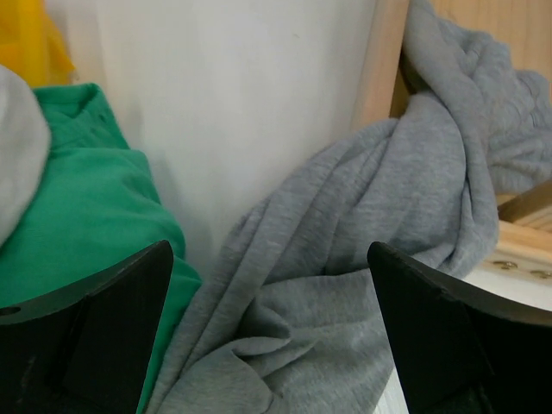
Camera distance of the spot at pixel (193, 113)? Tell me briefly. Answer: Looks like 267 mm.
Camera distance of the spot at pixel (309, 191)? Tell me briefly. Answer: Looks like 174 mm.
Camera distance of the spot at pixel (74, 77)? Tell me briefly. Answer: Looks like 270 mm.
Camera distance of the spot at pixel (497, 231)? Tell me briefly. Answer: Looks like 174 mm.
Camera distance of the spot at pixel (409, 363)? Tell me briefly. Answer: Looks like 110 mm.
